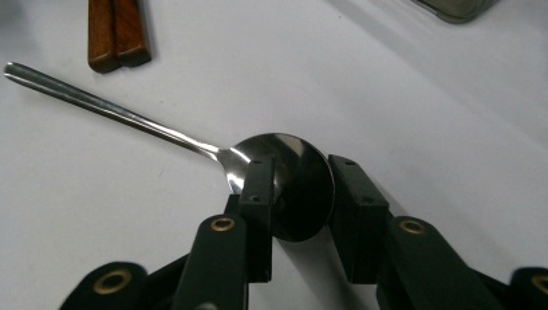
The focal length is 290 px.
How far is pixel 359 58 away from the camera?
0.447 feet

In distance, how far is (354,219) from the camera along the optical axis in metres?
0.069

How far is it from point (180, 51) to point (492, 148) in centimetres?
15.2

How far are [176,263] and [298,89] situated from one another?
0.095m

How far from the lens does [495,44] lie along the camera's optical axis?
12.9 centimetres

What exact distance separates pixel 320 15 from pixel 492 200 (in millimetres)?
115

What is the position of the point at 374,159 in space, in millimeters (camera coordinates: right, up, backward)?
(39, -2, -114)

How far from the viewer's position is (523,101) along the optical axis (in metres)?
0.116

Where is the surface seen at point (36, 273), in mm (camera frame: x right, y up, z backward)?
(-96, -48, -116)

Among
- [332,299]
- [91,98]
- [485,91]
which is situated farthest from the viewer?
[91,98]

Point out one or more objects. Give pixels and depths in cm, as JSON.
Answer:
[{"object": "polished steel spoon", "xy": [283, 183], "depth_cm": 8.7}]

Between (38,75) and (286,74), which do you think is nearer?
(286,74)

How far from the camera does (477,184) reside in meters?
0.105

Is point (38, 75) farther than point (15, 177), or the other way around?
point (38, 75)

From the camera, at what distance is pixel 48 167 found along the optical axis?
0.139 metres

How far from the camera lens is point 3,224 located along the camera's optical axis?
0.129 meters

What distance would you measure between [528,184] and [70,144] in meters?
0.195

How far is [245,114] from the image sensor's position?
13.3cm
